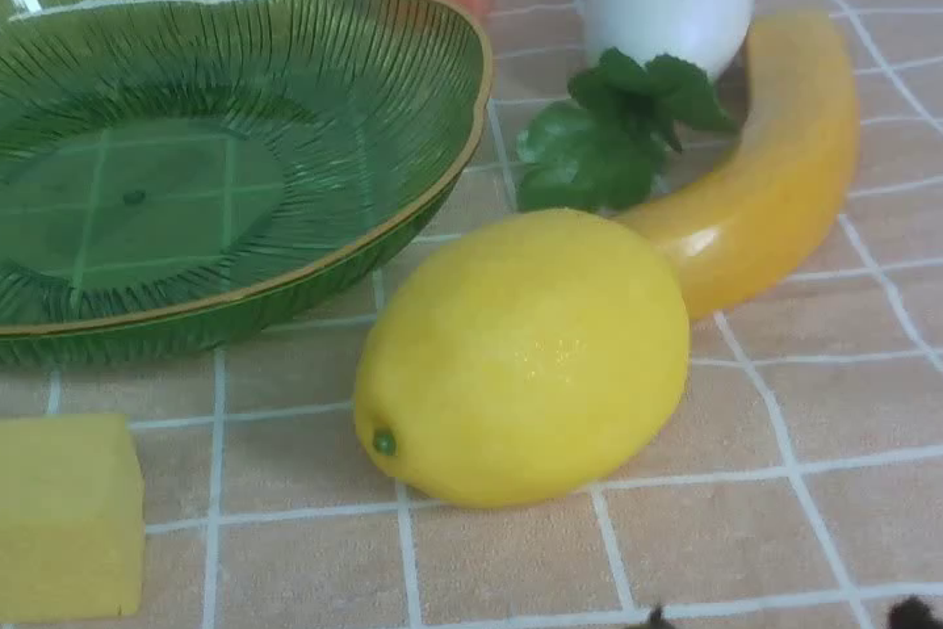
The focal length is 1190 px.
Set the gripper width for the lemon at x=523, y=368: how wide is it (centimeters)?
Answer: 8.1 cm.
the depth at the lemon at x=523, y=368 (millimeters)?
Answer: 252 mm.
